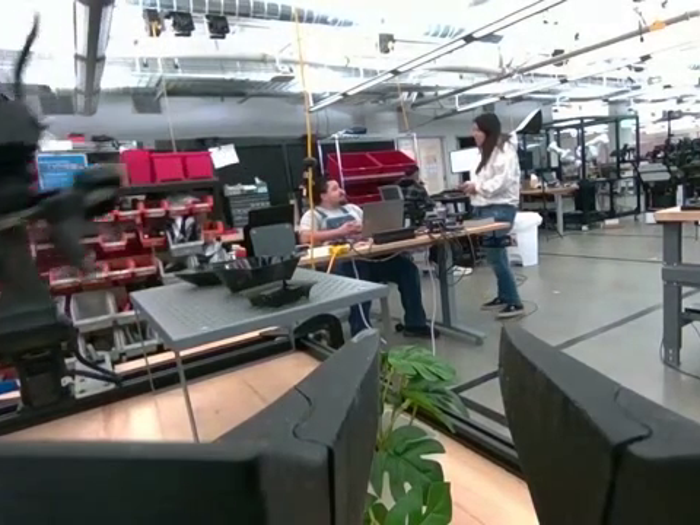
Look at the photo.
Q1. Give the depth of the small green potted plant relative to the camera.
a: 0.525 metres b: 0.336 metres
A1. b

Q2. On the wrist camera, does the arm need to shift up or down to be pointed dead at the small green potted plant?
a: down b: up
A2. a

